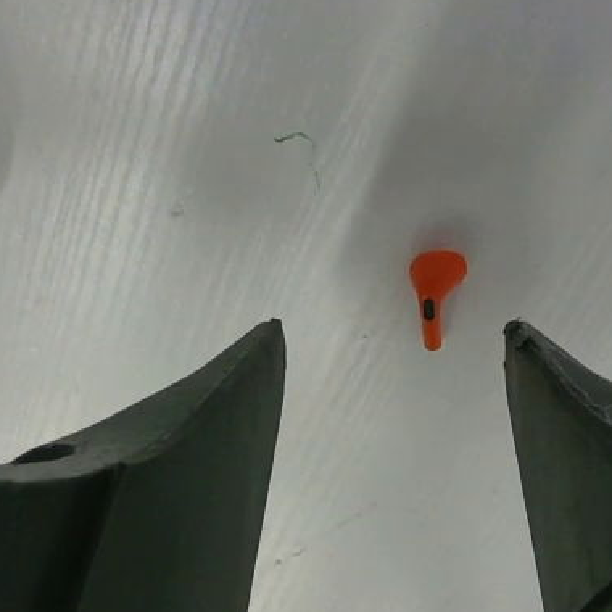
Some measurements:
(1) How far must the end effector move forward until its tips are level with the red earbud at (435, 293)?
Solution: 2.3cm
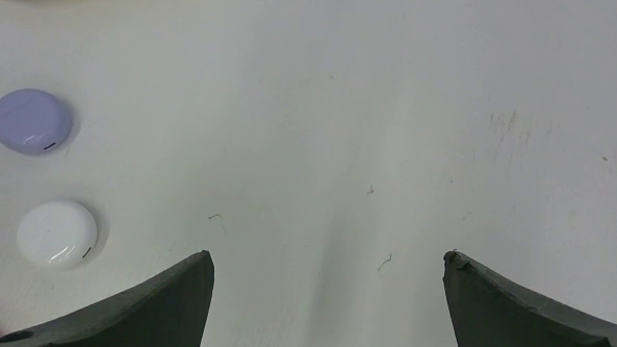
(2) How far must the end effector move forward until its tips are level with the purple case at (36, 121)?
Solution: 15.3cm
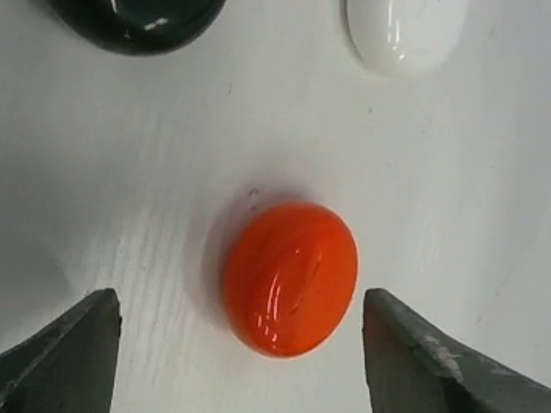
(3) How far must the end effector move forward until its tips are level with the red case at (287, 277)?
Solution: 2.0cm
